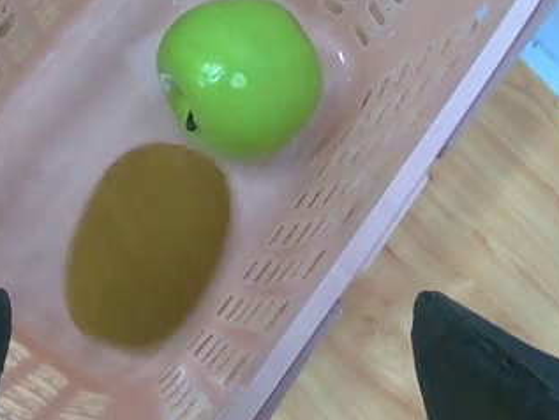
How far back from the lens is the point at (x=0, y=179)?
roughly 35.4 centimetres
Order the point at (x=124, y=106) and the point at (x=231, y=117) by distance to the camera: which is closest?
the point at (x=231, y=117)
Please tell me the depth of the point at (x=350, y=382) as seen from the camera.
roughly 37.8 centimetres
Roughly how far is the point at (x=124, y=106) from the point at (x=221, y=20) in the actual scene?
roughly 8.6 centimetres
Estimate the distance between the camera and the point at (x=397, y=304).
roughly 38.9 centimetres
